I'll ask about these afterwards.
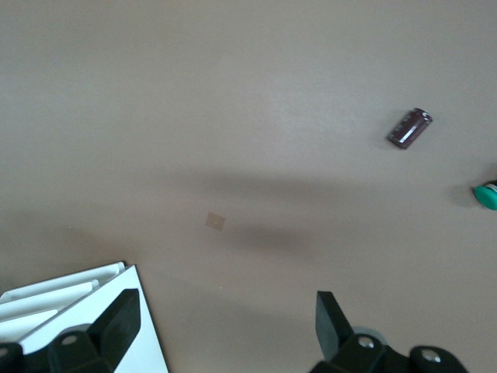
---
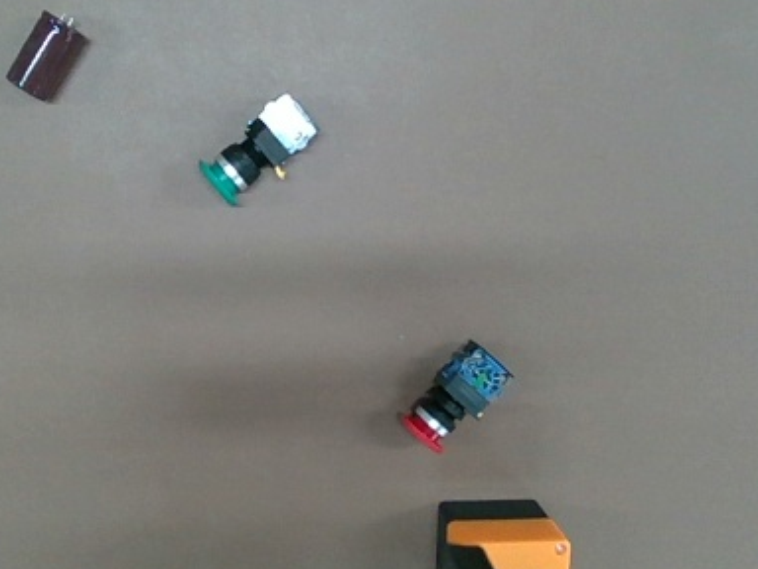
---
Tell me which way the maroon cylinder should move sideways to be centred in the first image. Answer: Left
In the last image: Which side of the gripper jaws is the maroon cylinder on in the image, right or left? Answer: Left
